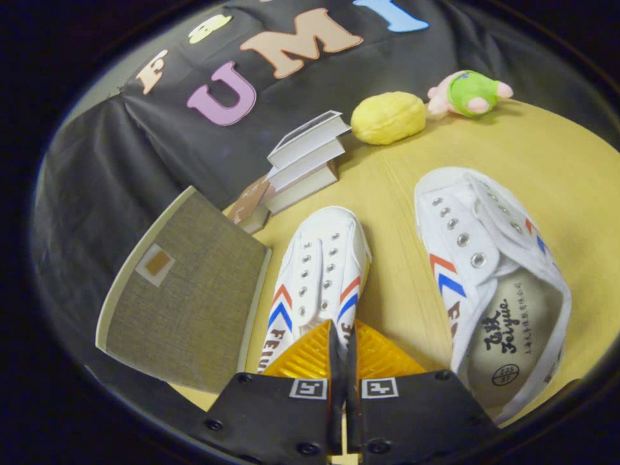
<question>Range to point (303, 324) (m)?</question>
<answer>approximately 0.145 m</answer>
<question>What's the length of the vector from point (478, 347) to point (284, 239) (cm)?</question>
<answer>approximately 31.3 cm</answer>
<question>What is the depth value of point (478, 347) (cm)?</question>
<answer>approximately 7.8 cm</answer>
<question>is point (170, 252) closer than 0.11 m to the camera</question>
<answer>no</answer>
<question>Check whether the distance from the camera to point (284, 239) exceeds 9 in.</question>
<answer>yes</answer>
